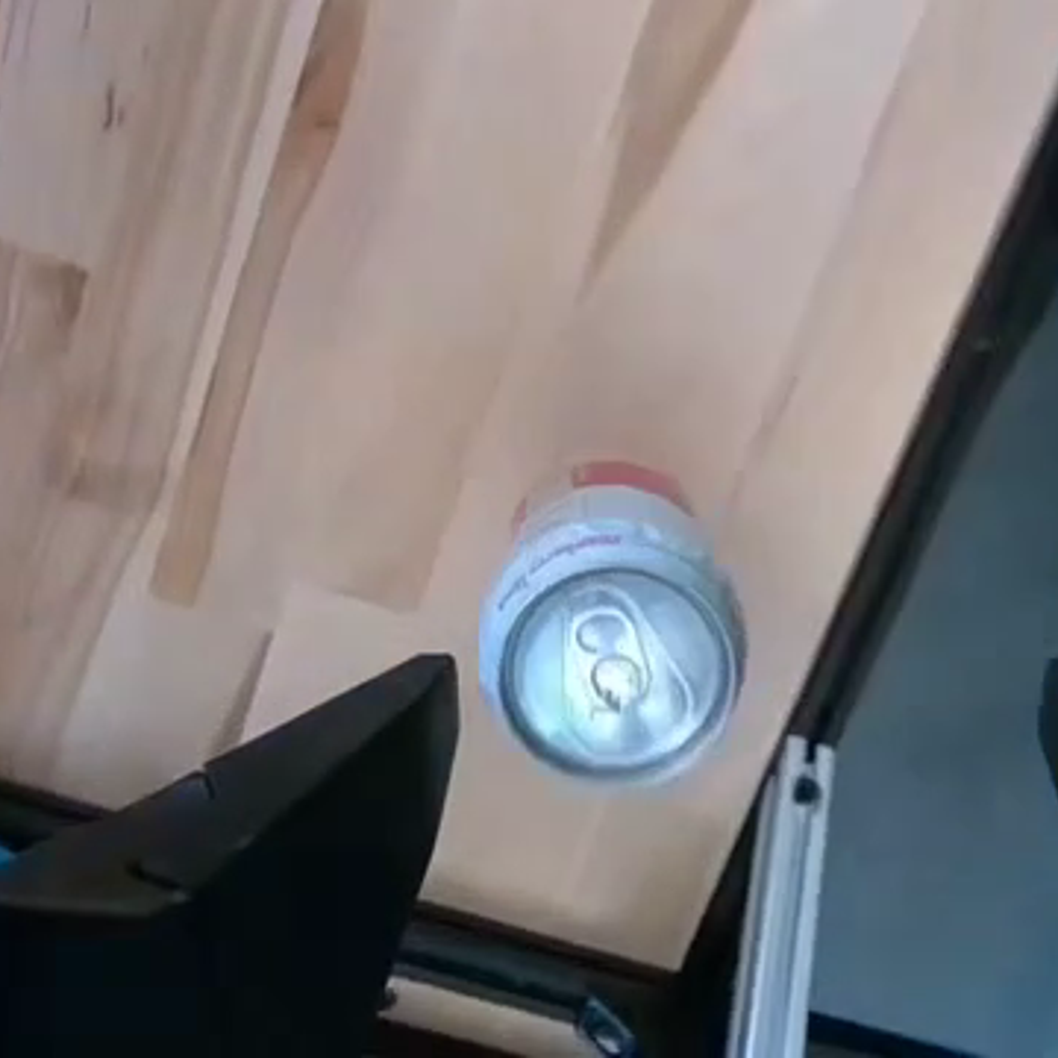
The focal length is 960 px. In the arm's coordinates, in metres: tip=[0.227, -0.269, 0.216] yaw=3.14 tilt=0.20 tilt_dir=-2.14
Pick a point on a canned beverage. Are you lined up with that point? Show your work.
Canned beverage: at (612, 630)
Where the gripper would land: (664, 531)
Gap right in the image ≈ -0.013 m
Gap up in the image ≈ -0.020 m
Image right, in the arm's axes = (cos(yaw), sin(yaw)) = (cos(3.14), sin(3.14)) = (-1.000, 0.002)
Image up, in the arm's axes = (-sin(yaw), cos(yaw)) = (-0.002, -1.000)
Move = gap right × image right + gap up × image up = -0.013 × (-1.000, 0.002) + (-0.020) × (-0.002, -1.000) = (0.013, 0.020) m
Goal = tip + move = (0.227, -0.269) + (0.013, 0.020) = (0.240, -0.249) m
Length of the move = √(0.013² + 0.020²) = 0.024 m
Lined up (within 0.02 m)? 0.024 ≥ 0.02, so no
